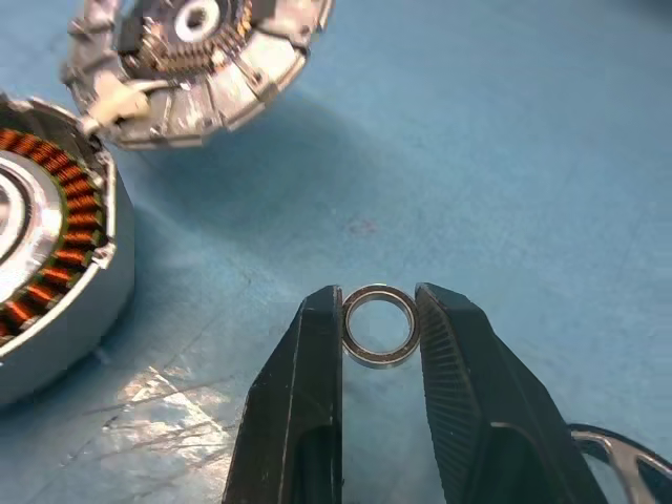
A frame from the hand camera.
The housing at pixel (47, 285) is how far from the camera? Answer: approximately 10.9cm
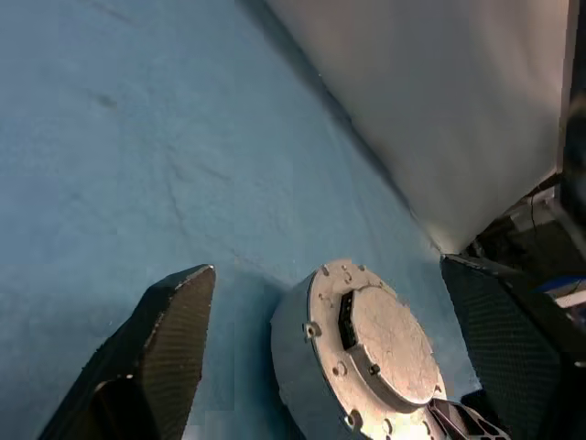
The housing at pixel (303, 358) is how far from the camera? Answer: approximately 15.2cm
